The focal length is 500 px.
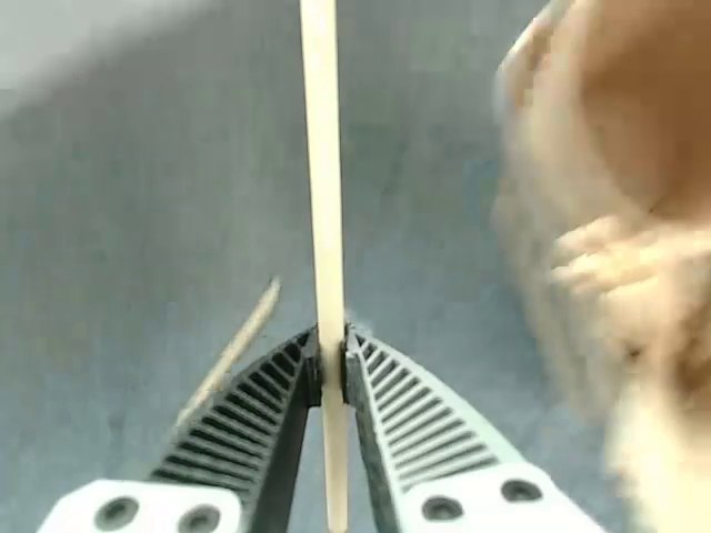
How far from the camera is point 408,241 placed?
12.37 inches

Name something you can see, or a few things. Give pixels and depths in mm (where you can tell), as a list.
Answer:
- loose stick [236,347]: 336 mm
- single chopstick [322,167]

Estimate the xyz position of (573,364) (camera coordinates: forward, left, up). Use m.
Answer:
(0.284, -0.123, -0.055)

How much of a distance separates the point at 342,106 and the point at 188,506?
0.297m

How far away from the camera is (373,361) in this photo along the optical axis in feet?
0.385

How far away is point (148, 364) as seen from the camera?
352mm

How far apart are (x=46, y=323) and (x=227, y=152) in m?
0.188

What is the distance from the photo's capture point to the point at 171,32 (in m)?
0.371

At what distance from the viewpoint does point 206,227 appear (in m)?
0.351

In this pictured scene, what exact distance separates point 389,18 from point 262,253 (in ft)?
0.575

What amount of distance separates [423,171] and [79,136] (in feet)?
0.871

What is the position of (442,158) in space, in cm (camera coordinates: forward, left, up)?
(31.3, -5.4, 6.8)

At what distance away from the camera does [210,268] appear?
34.7 cm

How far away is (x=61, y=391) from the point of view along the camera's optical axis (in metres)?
0.367

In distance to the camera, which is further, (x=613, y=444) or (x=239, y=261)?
(x=239, y=261)

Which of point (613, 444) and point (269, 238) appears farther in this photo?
point (269, 238)

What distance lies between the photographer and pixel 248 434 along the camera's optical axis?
92mm

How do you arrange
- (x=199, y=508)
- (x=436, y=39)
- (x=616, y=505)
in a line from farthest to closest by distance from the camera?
(x=436, y=39), (x=616, y=505), (x=199, y=508)
